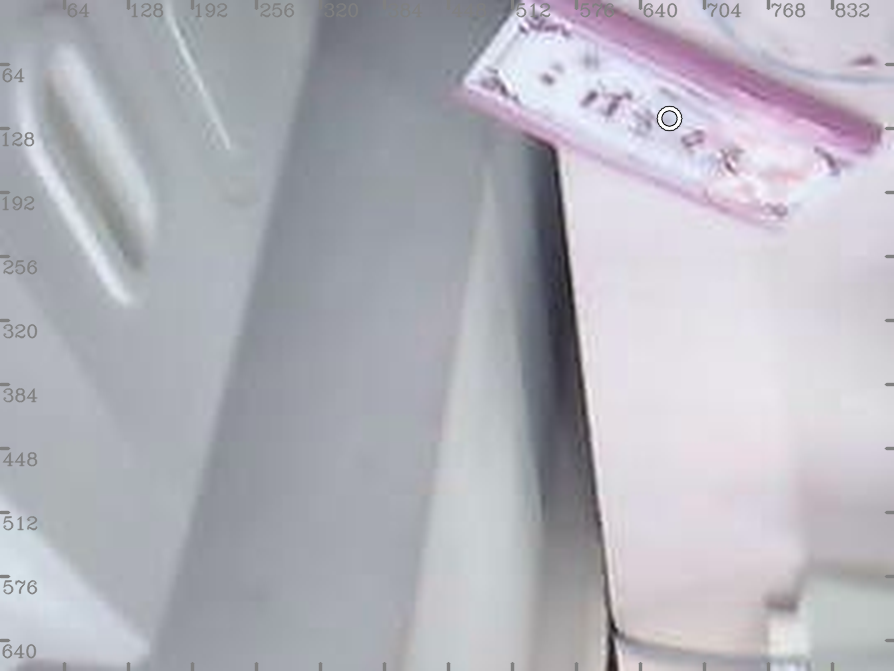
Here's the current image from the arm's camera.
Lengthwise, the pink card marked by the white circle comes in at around 13.0 cm.
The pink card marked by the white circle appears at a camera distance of 50.4 cm.
